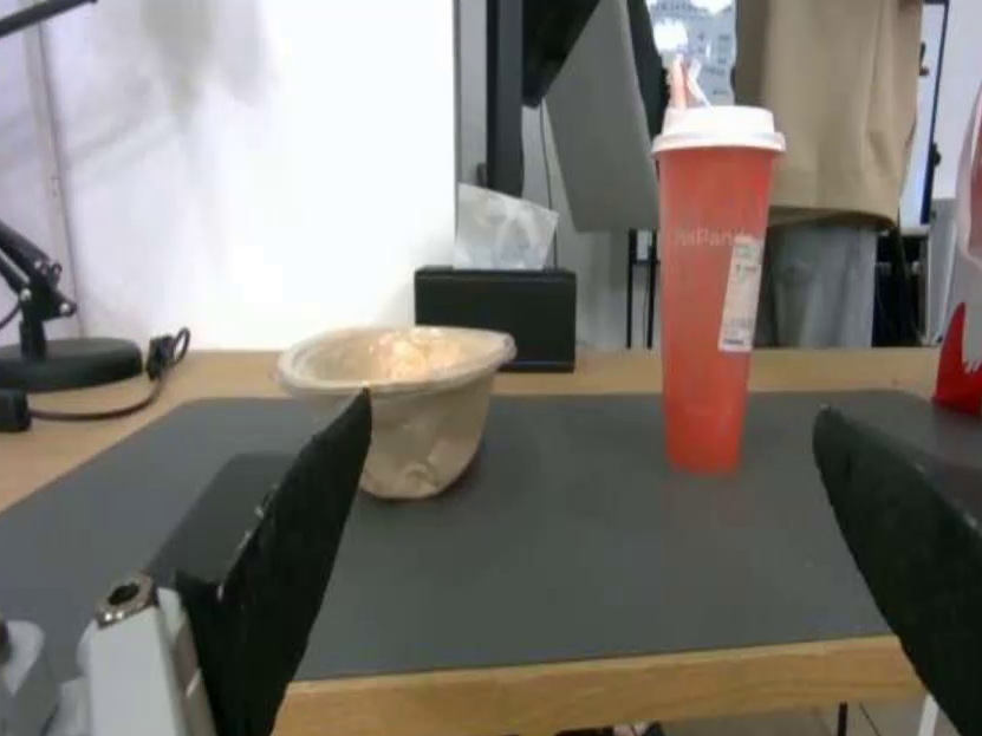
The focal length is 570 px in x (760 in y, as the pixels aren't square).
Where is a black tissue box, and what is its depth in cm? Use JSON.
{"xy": [529, 305], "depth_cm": 69.2}
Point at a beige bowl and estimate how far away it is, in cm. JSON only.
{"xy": [427, 376], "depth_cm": 31.7}
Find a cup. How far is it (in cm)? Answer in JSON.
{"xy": [714, 151], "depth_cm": 36.6}
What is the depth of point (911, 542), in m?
0.095
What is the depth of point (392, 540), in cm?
33.4
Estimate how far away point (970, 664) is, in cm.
8.4
